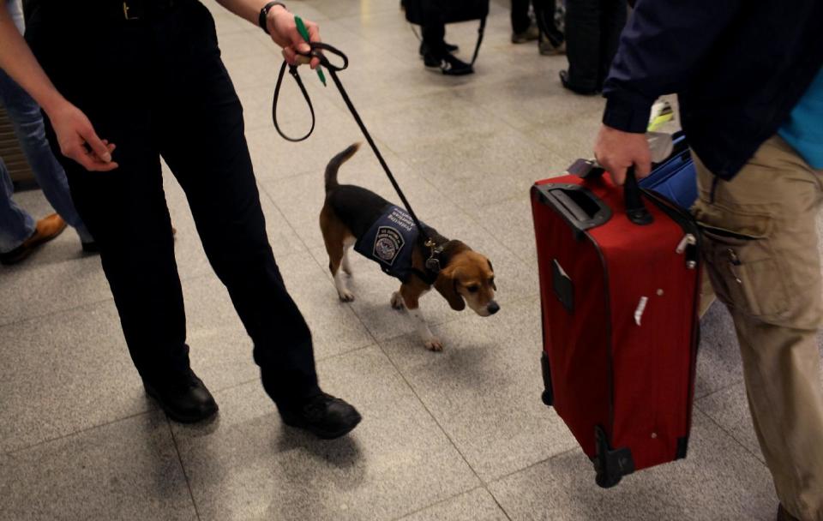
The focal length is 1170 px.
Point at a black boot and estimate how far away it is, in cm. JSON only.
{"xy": [322, 416], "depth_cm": 281.3}
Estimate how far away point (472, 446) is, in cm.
282.6
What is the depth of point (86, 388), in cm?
309.2
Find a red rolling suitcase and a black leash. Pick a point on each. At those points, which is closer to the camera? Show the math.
Red rolling suitcase: at (616, 317), depth: about 227.5 cm
Black leash: at (363, 128), depth: about 273.6 cm
Depths: 227.5 < 273.6
Closer: red rolling suitcase
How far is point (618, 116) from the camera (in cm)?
225.2
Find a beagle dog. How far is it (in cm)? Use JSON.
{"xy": [400, 252], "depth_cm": 313.0}
